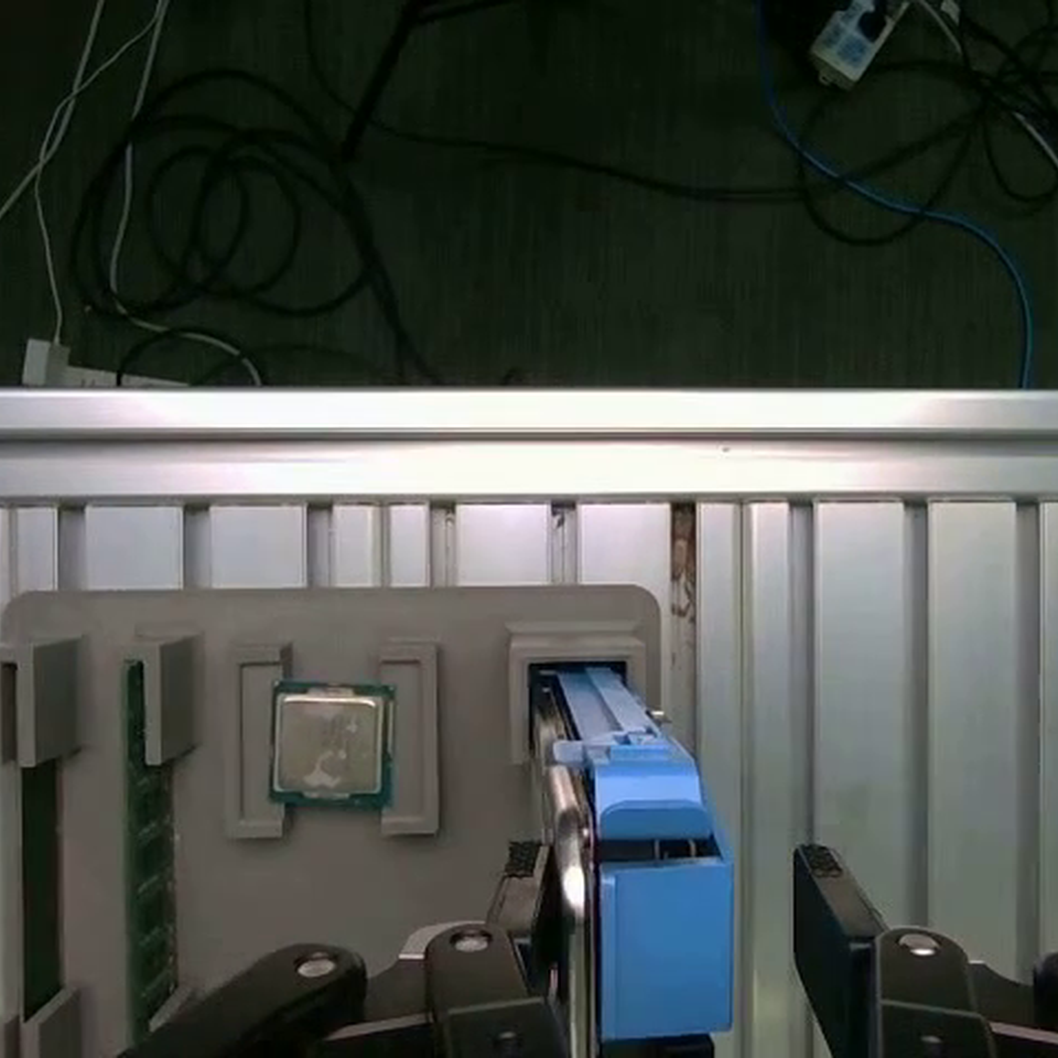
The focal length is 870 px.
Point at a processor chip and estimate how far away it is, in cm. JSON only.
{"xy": [333, 737], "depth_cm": 26.5}
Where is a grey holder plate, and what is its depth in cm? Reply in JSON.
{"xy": [457, 629], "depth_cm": 27.8}
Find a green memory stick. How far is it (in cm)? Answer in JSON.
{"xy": [135, 818], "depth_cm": 25.0}
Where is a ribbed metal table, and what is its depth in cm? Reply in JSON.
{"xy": [1008, 662], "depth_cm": 30.0}
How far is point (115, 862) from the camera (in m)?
0.27
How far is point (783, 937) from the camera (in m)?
0.29
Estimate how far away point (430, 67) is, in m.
1.12
